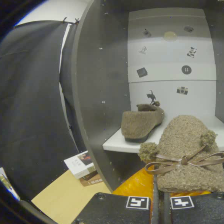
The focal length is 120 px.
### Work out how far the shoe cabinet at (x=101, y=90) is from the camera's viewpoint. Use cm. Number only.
32.4

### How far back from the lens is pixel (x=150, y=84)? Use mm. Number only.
462

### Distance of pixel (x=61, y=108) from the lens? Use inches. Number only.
39.4

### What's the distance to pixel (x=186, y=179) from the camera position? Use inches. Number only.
3.0

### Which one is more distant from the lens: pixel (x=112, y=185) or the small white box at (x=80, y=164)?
small white box at (x=80, y=164)

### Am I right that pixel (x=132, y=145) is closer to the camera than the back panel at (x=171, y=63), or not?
yes

